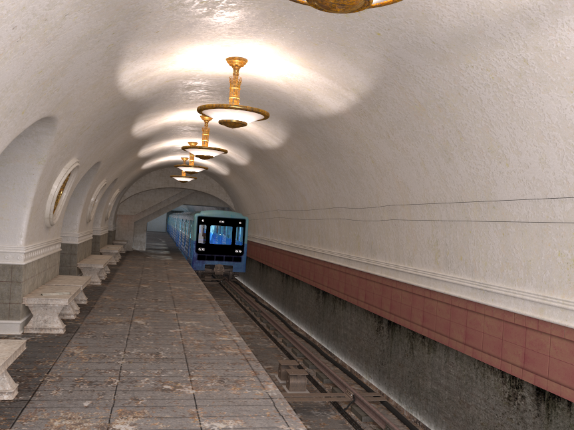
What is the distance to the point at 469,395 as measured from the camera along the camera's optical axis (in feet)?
23.9

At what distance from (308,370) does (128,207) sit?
18.2m

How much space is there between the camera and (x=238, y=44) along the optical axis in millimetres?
7547

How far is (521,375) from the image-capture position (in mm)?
6139

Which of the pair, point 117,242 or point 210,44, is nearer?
point 210,44

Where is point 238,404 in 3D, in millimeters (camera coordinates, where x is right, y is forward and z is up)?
(-469, 5677, -1833)

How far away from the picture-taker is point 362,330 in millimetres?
11093

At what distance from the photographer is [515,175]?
19.8 feet

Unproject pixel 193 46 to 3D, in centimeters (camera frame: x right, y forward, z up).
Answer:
(-117, 744, 211)

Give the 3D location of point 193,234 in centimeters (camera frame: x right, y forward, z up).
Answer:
(-365, 2317, -78)

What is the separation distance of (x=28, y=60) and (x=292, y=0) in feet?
8.06

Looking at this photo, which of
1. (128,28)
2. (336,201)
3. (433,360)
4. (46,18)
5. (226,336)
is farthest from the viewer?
(336,201)

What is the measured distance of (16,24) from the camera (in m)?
4.24

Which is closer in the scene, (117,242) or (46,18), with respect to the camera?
(46,18)

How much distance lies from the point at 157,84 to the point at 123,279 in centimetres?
810

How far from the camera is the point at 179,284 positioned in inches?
612

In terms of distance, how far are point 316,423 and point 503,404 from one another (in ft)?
9.96

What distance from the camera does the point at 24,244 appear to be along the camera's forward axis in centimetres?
832

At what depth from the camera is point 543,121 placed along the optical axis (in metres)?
5.26

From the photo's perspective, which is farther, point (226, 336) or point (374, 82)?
point (226, 336)

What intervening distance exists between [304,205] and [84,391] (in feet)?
31.2

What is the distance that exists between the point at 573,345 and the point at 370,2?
382 centimetres

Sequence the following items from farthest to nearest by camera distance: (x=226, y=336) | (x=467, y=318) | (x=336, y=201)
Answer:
1. (x=336, y=201)
2. (x=226, y=336)
3. (x=467, y=318)
